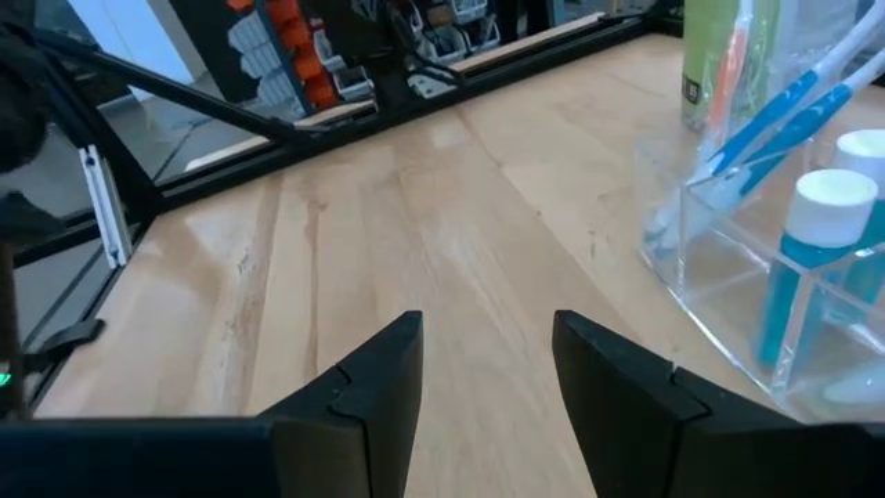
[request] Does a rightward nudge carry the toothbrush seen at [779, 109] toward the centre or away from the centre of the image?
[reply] away from the centre
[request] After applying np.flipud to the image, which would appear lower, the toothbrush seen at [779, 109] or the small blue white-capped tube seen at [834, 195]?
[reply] the toothbrush
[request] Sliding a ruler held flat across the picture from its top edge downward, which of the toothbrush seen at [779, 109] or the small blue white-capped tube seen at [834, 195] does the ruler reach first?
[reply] the toothbrush
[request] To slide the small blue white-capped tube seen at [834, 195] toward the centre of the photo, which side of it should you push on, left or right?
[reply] right
